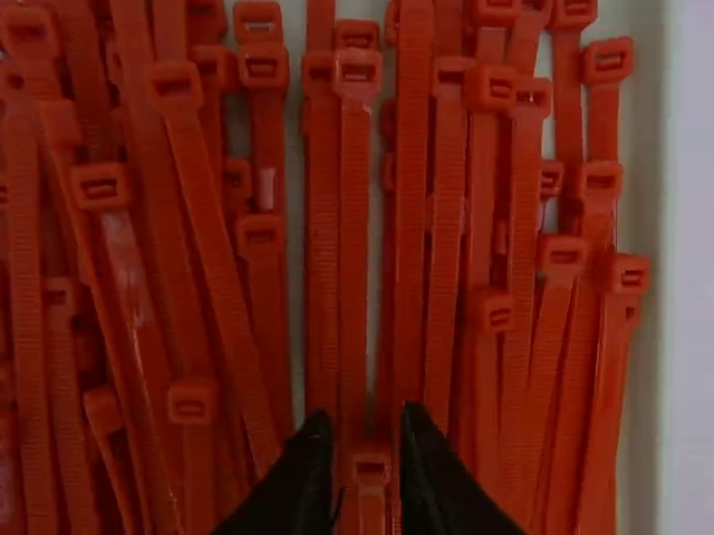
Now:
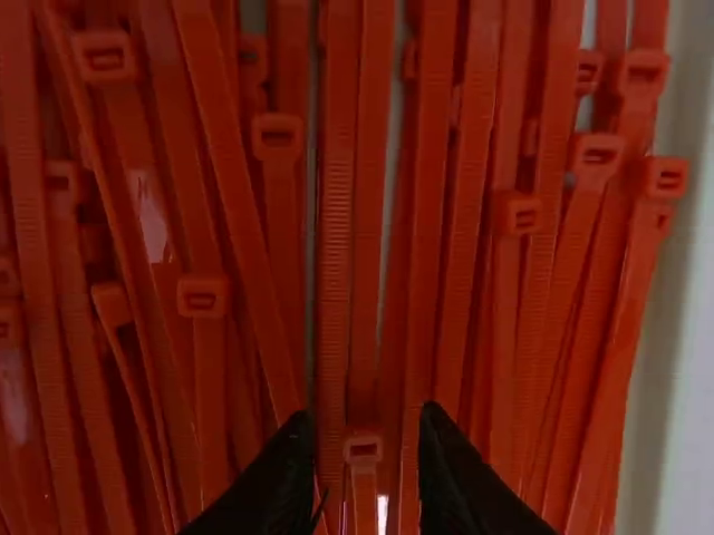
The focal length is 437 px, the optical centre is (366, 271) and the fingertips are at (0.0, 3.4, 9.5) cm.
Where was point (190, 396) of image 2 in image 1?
[179, 499]
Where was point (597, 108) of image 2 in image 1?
[561, 212]
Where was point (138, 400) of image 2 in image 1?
[127, 507]
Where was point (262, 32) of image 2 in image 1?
[247, 156]
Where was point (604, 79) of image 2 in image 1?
[565, 185]
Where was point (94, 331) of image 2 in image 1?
[85, 438]
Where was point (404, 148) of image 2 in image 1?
[386, 253]
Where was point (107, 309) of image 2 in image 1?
[99, 418]
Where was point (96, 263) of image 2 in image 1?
[89, 370]
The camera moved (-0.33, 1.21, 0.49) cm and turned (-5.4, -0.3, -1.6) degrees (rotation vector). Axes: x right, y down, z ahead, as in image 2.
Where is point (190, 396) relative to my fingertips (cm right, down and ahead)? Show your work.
In image 1: (179, 499)
Lens distortion: small
Without the rotation = (179, 499) rotated by (5.4, 0.3, 1.6) degrees = (184, 444)
Disparity in y = 444 - 396 = 48 px
Pixels from centre = 444 - 271 = 173 px
Depth = (focal length * move down - pixels from centre * move ahead) / disparity = (437 * 1.21 - 173 * 0.49) / 48 = (528.77 - 84.77) / 48 = 444 / 48 = 9.2 cm
Right of the camera = (x - centre x) * depth / focal length = (190 - 366) * 9.2 / 437 = -3.7 cm
Down from the camera = (y - centre y) * depth / focal length = (396 - 271) * 9.2 / 437 = 2.6 cm
Offset = (right, down, depth) - fingertips = (-3.7, 2.6, 9.2) - (0.0, 3.4, 9.5) = (-3.7, -0.8, -0.3) cm
Would closing now pinch that exact spot? maybe
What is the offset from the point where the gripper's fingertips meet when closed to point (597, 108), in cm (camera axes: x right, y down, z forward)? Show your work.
In image 1: (561, 212)
Lens distortion: small
Without the rotation = (561, 212) rotated by (5.4, 0.3, 1.6) degrees = (569, 175)
Disparity in y = 175 - 108 = 67 px
Pixels from centre = 175 - 271 = -96 px
Depth = (focal length * move down - pixels from centre * move ahead) / disparity = (437 * 1.21 - (-96) * 0.49) / 67 = (528.77 - (-47.04)) / 67 = 575.81 / 67 = 8.6 cm
Right of the camera = (x - centre x) * depth / focal length = (597 - 366) * 8.6 / 437 = 4.5 cm
Down from the camera = (y - centre y) * depth / focal length = (108 - 271) * 8.6 / 437 = -3.2 cm
Offset = (right, down, depth) - fingertips = (4.5, -3.2, 8.6) - (0.0, 3.4, 9.5) = (4.5, -6.6, -0.9) cm
Would closing now pinch that exact spot? no
